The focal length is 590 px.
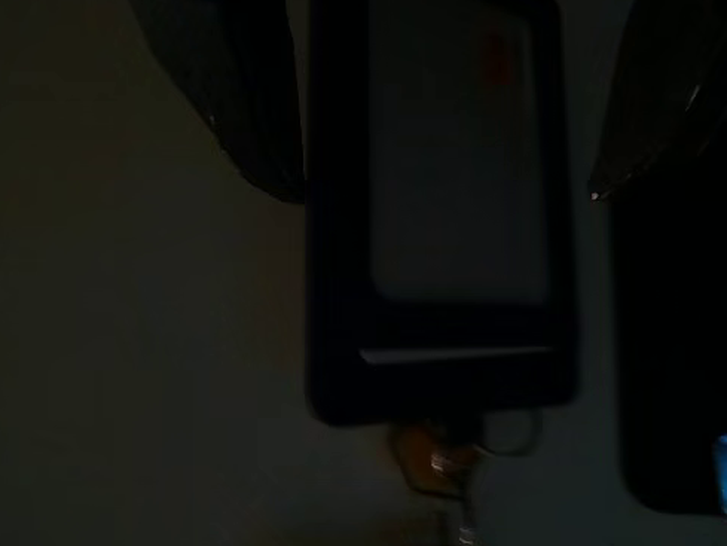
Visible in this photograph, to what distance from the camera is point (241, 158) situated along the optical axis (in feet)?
0.286

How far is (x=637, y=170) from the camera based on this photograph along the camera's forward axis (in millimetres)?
90

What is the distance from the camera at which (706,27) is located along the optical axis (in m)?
0.067

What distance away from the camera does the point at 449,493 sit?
0.135 meters

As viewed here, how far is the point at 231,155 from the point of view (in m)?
0.088

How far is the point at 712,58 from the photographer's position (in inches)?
2.66

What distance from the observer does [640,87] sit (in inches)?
3.31

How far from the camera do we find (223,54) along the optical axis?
0.228 feet

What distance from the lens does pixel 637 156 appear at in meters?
0.088

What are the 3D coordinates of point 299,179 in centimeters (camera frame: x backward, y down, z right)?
(-9.6, -1.5, -1.0)
